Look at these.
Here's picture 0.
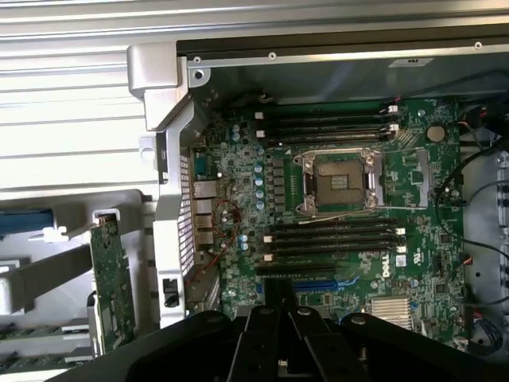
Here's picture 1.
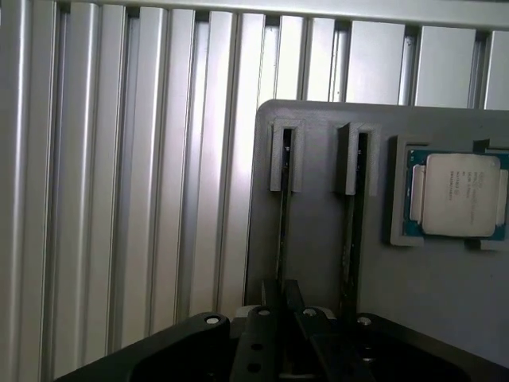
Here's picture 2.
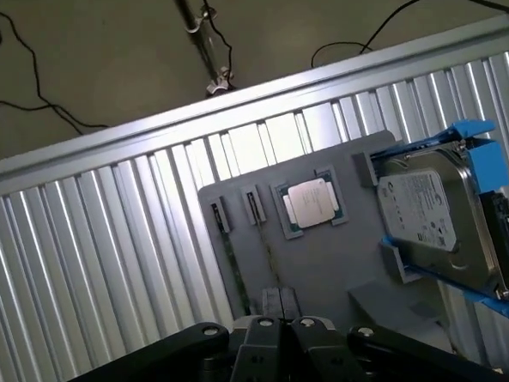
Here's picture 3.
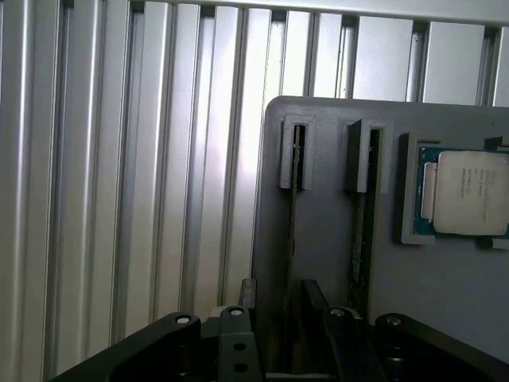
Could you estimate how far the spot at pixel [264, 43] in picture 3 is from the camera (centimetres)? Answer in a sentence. The range from the camera to the spot at pixel [264, 43] in picture 3 is 17.5 cm.
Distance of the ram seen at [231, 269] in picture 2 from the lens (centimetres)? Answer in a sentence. The estimated depth of the ram seen at [231, 269] in picture 2 from the camera is 34.3 cm.
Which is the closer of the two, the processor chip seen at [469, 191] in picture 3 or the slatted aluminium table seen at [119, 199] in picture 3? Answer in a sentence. In the depth comparison of the processor chip seen at [469, 191] in picture 3 and the slatted aluminium table seen at [119, 199] in picture 3, the closer one is the processor chip.
